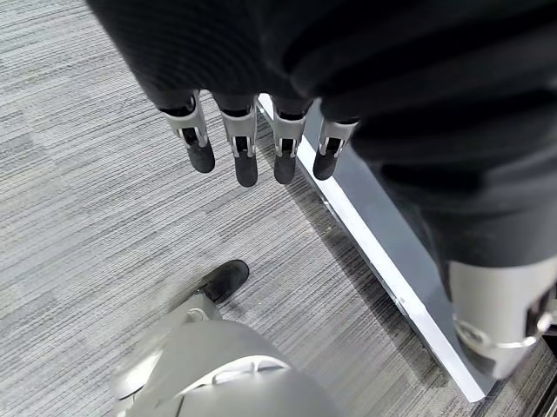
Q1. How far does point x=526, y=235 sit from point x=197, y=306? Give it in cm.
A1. 45

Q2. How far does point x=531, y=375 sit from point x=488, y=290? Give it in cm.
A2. 92

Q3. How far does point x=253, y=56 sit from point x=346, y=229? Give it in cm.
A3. 44

